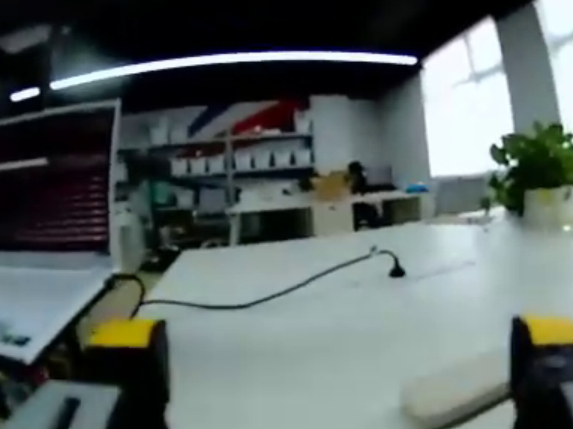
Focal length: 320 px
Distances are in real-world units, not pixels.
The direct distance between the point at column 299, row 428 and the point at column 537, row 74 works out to 3.17 m.
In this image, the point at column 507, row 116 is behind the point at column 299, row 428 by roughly 2.29 m.
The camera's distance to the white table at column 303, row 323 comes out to 0.46 m.
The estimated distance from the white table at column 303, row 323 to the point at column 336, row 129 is 5.11 m.
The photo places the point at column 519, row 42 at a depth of 2.04 m.
